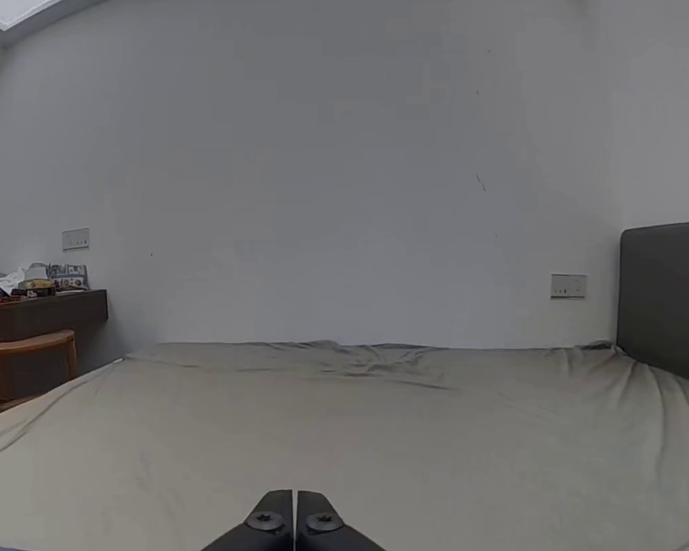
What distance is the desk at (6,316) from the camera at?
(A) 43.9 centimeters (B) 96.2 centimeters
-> B
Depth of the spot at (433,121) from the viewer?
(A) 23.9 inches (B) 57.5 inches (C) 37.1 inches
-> B
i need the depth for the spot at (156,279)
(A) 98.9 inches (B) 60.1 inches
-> B
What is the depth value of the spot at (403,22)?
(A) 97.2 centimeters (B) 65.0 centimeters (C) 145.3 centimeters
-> C
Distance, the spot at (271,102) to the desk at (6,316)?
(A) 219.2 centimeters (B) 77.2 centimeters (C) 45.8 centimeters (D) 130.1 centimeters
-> D
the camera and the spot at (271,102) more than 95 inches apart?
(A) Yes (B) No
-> B
